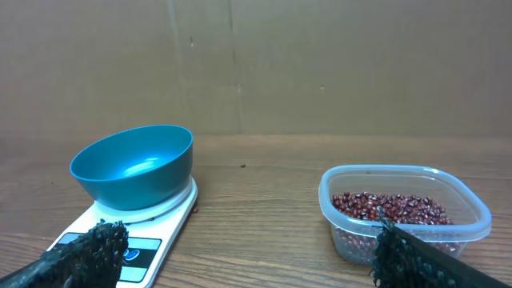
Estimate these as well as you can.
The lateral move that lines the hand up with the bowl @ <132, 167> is 21 centimeters to the left.
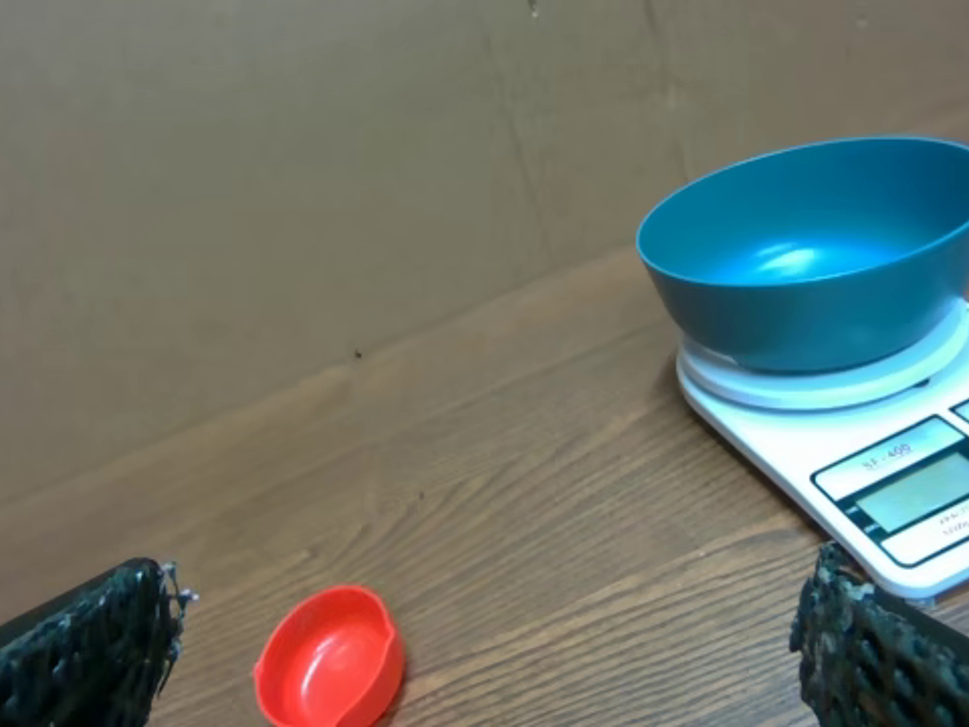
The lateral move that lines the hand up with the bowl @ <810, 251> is 19 centimeters to the right.
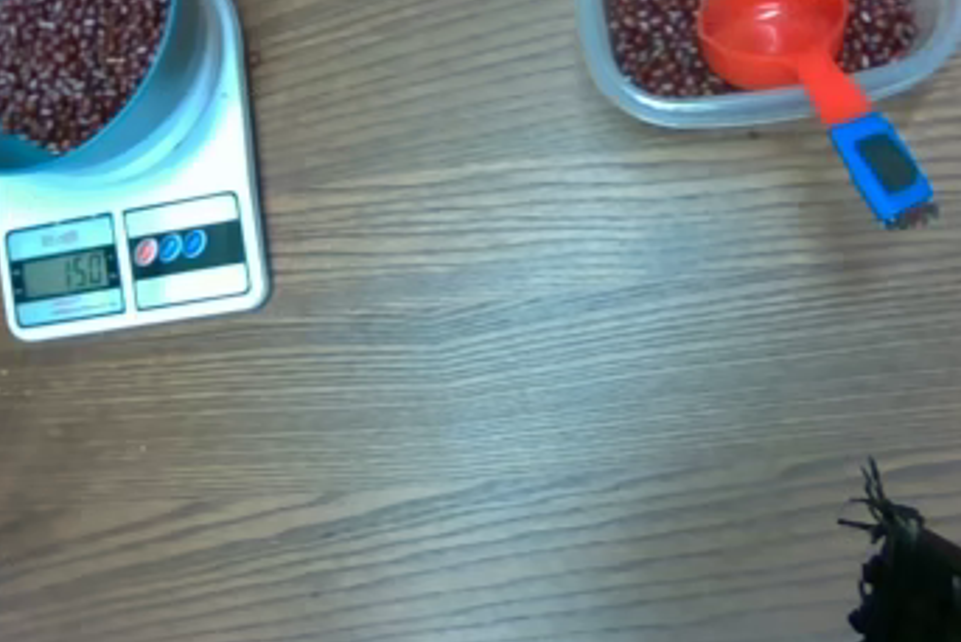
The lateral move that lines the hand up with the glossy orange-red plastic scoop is 15 centimeters to the right.
